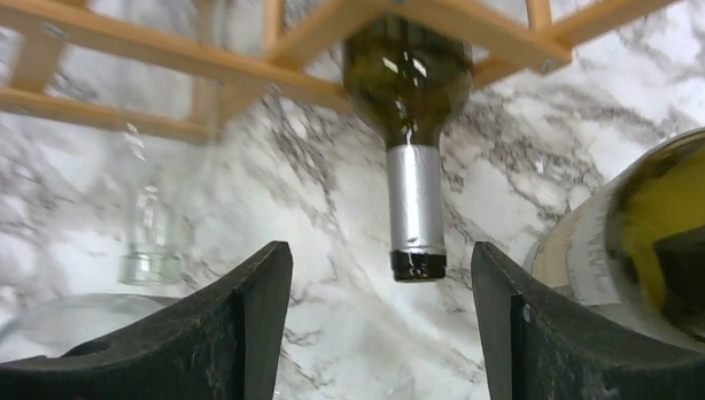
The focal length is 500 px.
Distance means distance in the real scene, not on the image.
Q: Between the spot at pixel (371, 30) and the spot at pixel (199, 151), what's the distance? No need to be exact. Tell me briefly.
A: Straight line: 18 centimetres.
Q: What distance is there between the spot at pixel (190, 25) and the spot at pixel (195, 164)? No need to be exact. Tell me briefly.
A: roughly 10 centimetres
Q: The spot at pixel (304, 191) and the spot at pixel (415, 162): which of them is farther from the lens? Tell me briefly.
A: The spot at pixel (304, 191).
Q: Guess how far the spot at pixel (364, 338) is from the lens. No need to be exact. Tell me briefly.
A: 33 centimetres, roughly.
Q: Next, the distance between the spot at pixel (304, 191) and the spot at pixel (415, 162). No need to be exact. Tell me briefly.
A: 12 centimetres
